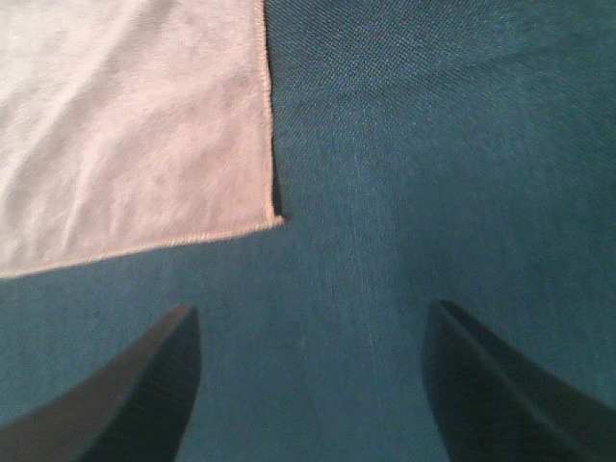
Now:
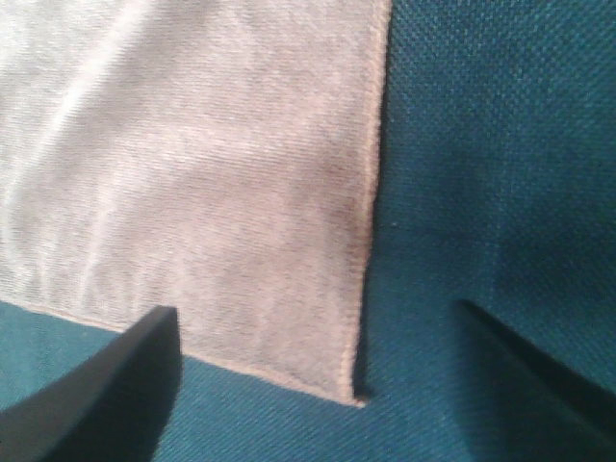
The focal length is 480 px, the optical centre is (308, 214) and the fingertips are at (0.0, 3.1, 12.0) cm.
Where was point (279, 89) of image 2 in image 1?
[208, 51]
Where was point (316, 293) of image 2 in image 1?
[244, 161]
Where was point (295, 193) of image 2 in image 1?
[223, 103]
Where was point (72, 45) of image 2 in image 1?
[67, 66]
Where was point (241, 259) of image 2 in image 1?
[192, 159]
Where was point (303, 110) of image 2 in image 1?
[223, 57]
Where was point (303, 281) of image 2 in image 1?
[235, 157]
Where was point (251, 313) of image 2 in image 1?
[202, 194]
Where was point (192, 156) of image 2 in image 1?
[155, 103]
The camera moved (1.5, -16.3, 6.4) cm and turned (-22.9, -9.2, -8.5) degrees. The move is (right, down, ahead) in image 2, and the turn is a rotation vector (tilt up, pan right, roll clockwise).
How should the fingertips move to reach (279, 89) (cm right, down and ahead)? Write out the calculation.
Same point in image 1: (208, 51)
Lens distortion: small
Without the rotation = (208, 51) rotated by (22.9, 9.2, 8.5) degrees = (319, -218)
Parallax in y = -218 - 89 = -307 px
Pixels from centre = -218 - 214 = -432 px
Depth = (focal length * move down - pixels from centre * move ahead) / parallax = (480 * (-16.3) - (-432) * 6.4) / (-307) = (-7824 - (-2764.8)) / (-307) = -5059.2 / (-307) = 16.5 cm
Right of the camera = (x - centre x) * depth / focal length = (279 - 308) * 16.5 / 480 = -1.0 cm
Down from the camera = (y - centre y) * depth / focal length = (89 - 214) * 16.5 / 480 = -4.3 cm
Offset = (right, down, depth) - fingertips = (-1.0, -4.3, 16.5) - (0.0, 3.1, 12.0) = (-1.0, -7.4, 4.5) cm
Would closing now pinch that exact spot? no
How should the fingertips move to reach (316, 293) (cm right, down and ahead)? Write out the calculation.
Same point in image 1: (244, 161)
Lens distortion: small
Without the rotation = (244, 161) rotated by (22.9, 9.2, 8.5) degrees = (344, -57)
Parallax in y = -57 - 293 = -350 px
Pixels from centre = -57 - 214 = -271 px
Depth = (focal length * move down - pixels from centre * move ahead) / parallax = (480 * (-16.3) - (-271) * 6.4) / (-350) = (-7824 - (-1734.4)) / (-350) = -6089.6 / (-350) = 17.4 cm
Right of the camera = (x - centre x) * depth / focal length = (316 - 308) * 17.4 / 480 = 0.3 cm
Down from the camera = (y - centre y) * depth / focal length = (293 - 214) * 17.4 / 480 = 2.9 cm
Offset = (right, down, depth) - fingertips = (0.3, 2.9, 17.4) - (0.0, 3.1, 12.0) = (0.3, -0.2, 5.4) cm
Would closing now pinch that exact spot? no
